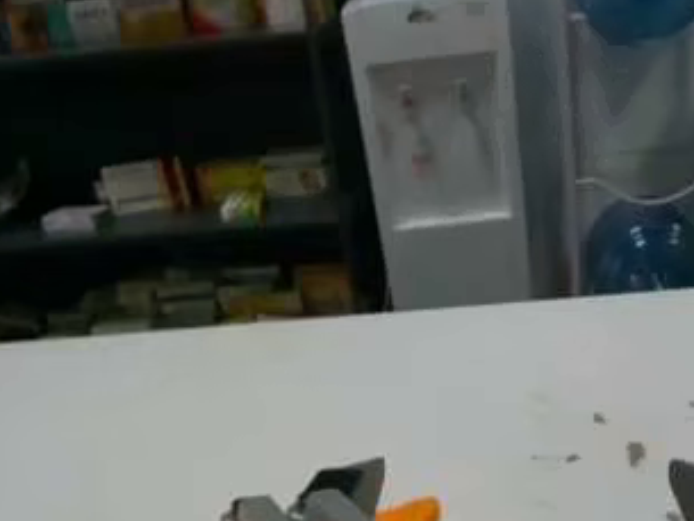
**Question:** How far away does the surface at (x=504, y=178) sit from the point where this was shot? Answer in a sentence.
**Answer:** The distance between the lens and the surface at (x=504, y=178) is 144.9 cm.

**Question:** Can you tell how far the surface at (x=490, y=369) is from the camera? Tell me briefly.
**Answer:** The surface at (x=490, y=369) sits 40.2 cm from the camera.

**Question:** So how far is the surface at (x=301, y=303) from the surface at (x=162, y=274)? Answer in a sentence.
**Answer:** The actual distance between the surface at (x=301, y=303) and the surface at (x=162, y=274) is close to 37.0 cm.

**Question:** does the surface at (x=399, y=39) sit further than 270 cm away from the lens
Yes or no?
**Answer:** No

